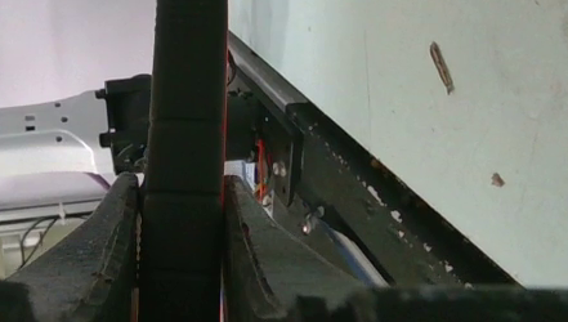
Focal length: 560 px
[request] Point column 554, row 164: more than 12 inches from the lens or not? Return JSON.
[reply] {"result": false}
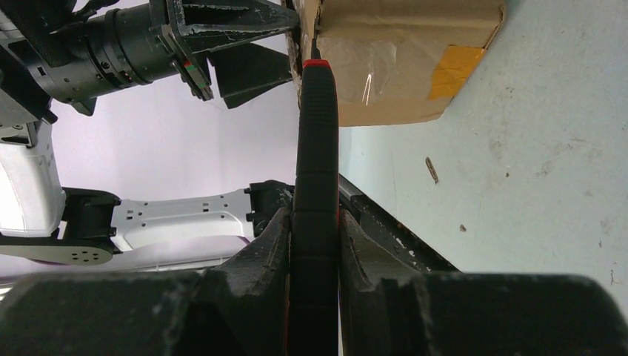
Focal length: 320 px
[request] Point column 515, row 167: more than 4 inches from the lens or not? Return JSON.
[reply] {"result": true}
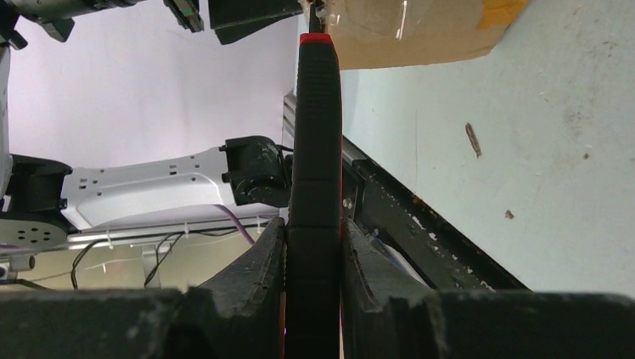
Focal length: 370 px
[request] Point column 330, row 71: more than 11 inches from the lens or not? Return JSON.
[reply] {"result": false}
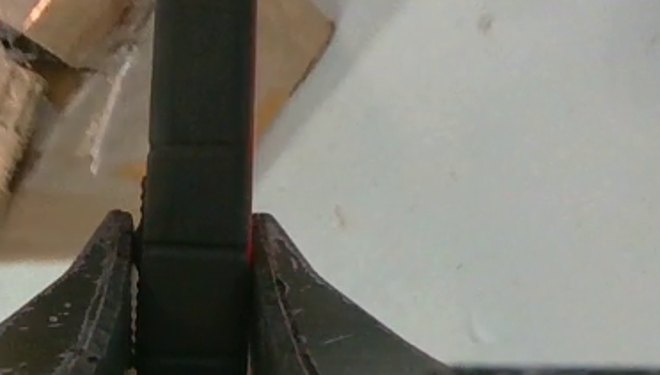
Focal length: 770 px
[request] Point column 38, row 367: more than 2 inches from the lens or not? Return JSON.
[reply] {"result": true}
